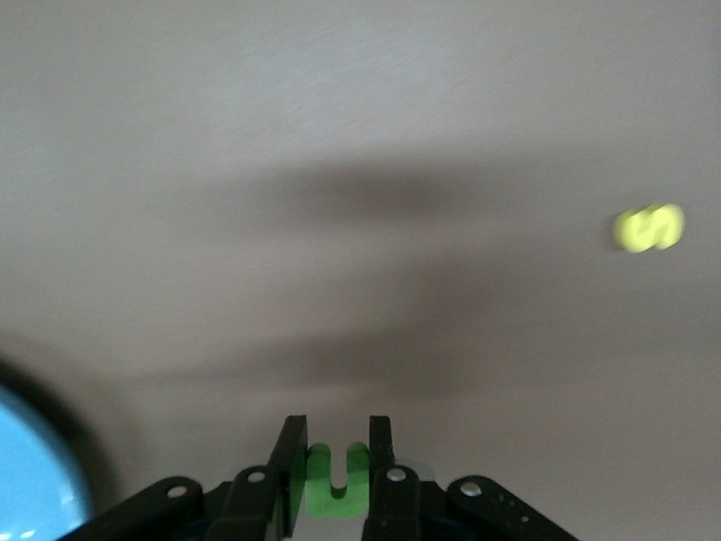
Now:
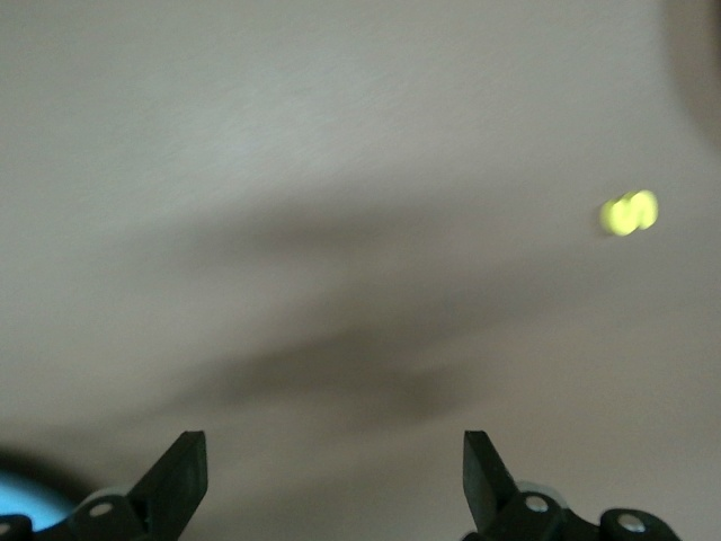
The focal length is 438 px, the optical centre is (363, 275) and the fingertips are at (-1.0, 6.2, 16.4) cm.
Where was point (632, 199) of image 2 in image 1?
[655, 212]
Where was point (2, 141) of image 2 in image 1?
out of view
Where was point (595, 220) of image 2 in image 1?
[607, 229]
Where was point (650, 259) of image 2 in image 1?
[662, 283]
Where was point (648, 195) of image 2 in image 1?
[675, 211]
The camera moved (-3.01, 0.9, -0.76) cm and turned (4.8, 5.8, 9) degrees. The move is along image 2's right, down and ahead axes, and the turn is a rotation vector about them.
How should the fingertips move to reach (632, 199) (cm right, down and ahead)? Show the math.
Same point in image 1: (655, 212)
Lens distortion: small
Corrected for the turn = (655, 212) rotated by (-4.8, -5.8, -9) degrees = (583, 213)
Parallax in x = 583 − 632 = -49 px
Pixels from centre = 583 − 363 = 220 px
Depth = (focal length × move right − pixels from centre × move ahead) / parallax = (438 × (-3.01) − 220 × (-0.76)) / (-49) = (-1318.38 − (-167.2)) / (-49) = -1151.18 / (-49) = 23.5 cm
Right of the camera ≈ 14.6 cm
Down from the camera ≈ -4.1 cm
Offset = (right, down, depth) − fingertips = (14.6, -4.1, 23.5) − (-1.0, 6.2, 16.4) = (15.6, -10.3, 7.1) cm
Between the fingers? no
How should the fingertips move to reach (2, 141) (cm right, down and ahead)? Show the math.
Same point in image 1: out of view, so can't triangulate
Depth ≈ 18.9 cm
Right of the camera ≈ -15.8 cm
Down from the camera ≈ -5.8 cm
Offset = (right, down, depth) − fingertips = (-15.8, -5.8, 18.9) − (-1.0, 6.2, 16.4) = (-14.8, -12.0, 2.5) cm
Between the fingers? no
